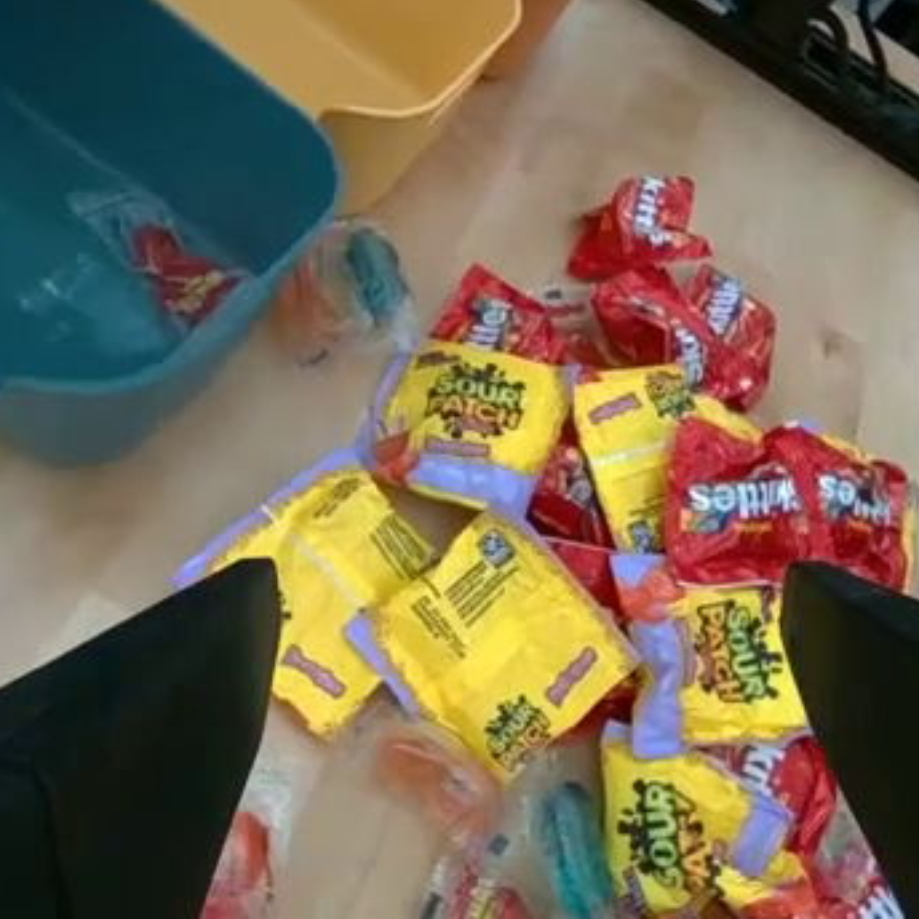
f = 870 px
- Mirror this picture across its horizontal midline: is the red sweet at <637, 233> now right or left of centre?
= right
- Pushing it away from the image centre, which direction does the red sweet at <637, 233> go: right or left?
= right
